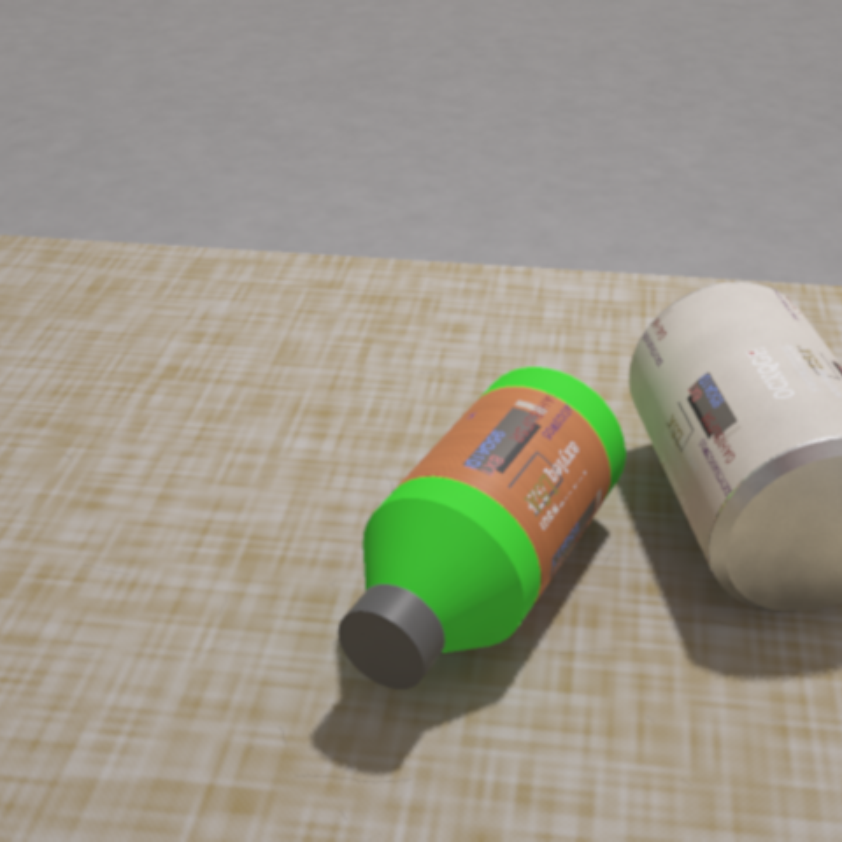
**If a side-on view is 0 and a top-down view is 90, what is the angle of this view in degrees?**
35°

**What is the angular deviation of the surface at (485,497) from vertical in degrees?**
70°

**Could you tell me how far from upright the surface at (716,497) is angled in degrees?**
20°

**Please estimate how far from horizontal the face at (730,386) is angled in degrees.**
32°

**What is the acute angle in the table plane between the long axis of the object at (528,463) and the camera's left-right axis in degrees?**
61°

